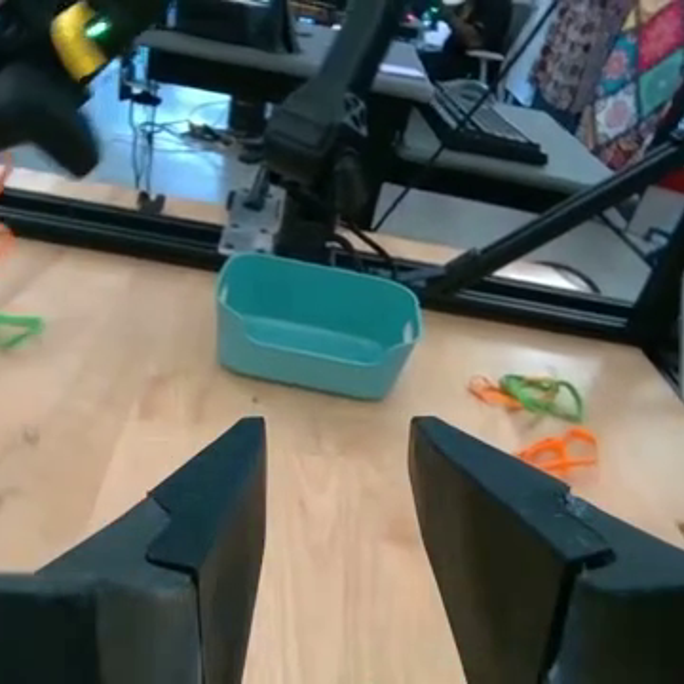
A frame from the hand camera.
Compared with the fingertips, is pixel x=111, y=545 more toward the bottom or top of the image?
bottom

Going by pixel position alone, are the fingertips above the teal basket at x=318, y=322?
no

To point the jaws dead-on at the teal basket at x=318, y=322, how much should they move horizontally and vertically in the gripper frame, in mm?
19mm to the right / 103mm down

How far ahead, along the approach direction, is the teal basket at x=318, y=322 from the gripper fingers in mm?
~405mm

